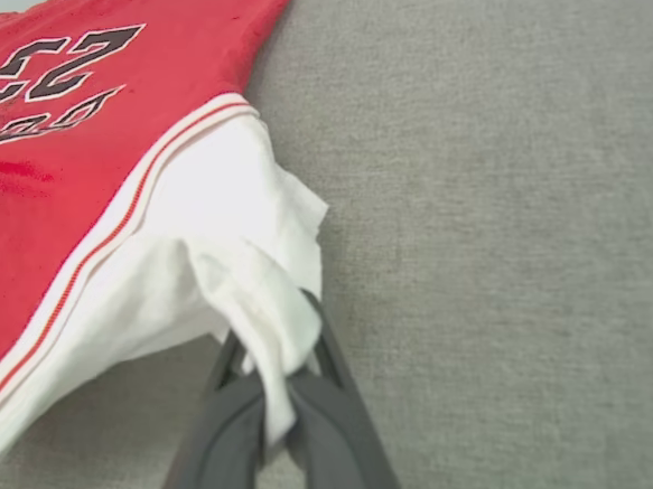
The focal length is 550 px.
1. Which lies at a shorter distance from the camera: the spot at pixel (444, 137) or the spot at pixel (259, 13)? Tell me briefly.
The spot at pixel (444, 137), I think.
2. Out of the spot at pixel (417, 337) and the spot at pixel (145, 265), which one is the farther away? Answer in a sentence.
The spot at pixel (417, 337) is deeper.
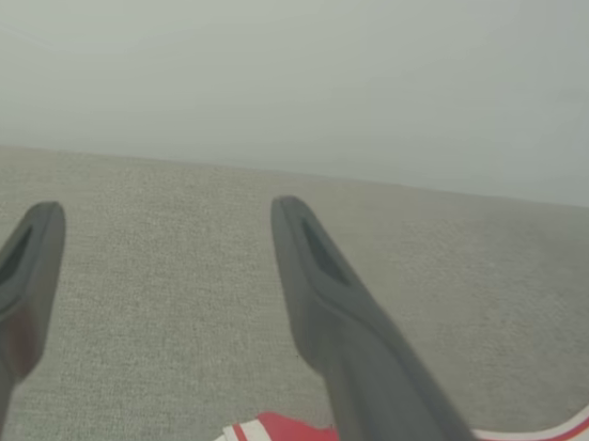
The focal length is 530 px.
3. Which lies at a shorter distance from the camera: the spot at pixel (397, 173) or the spot at pixel (202, 427)? Tell me briefly.
The spot at pixel (202, 427), I think.
4. Out of the spot at pixel (398, 267) and the spot at pixel (578, 223), which one is the farther away? Answer in a sentence.
The spot at pixel (578, 223) is deeper.
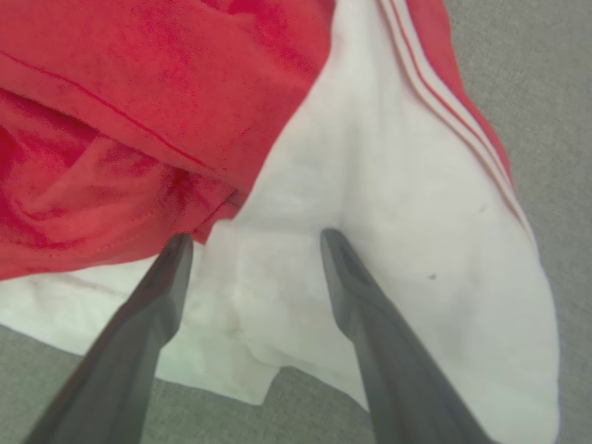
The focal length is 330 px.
5. Which lies at a shorter distance from the camera: the spot at pixel (224, 120) or the spot at pixel (302, 390)? Tell me briefly.
The spot at pixel (224, 120), I think.
6. Out of the spot at pixel (105, 310) and the spot at pixel (141, 312), which one is the farther away? Answer in a sentence.
The spot at pixel (105, 310) is deeper.
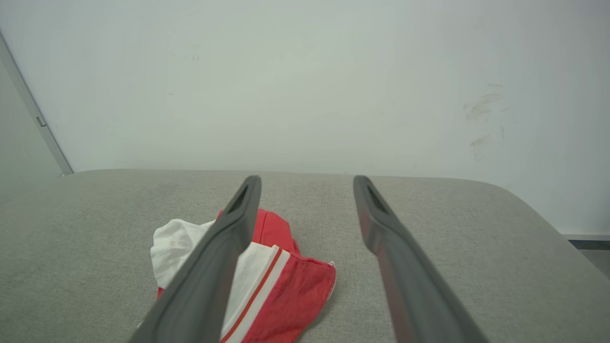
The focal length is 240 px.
7. Which lies at a shorter distance from the camera: the spot at pixel (359, 86) or the spot at pixel (425, 284)? Tell me briefly.
The spot at pixel (425, 284), I think.
8. Out of the spot at pixel (424, 283) and the spot at pixel (357, 21), which one is the farther away? Answer in a sentence.
The spot at pixel (357, 21) is deeper.
